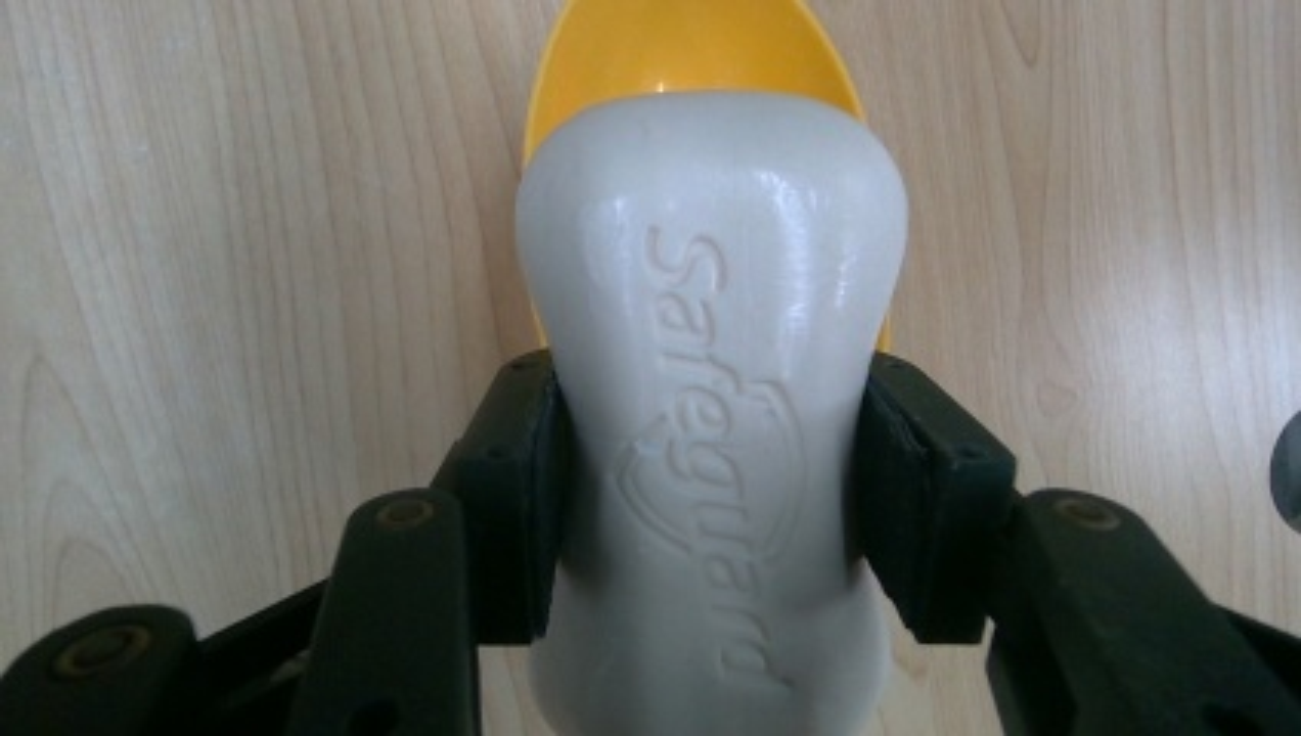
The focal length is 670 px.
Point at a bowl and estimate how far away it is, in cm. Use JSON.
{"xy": [691, 53], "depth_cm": 18.7}
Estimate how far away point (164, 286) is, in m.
0.167
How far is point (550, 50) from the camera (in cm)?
17.3
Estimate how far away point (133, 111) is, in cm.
16.4
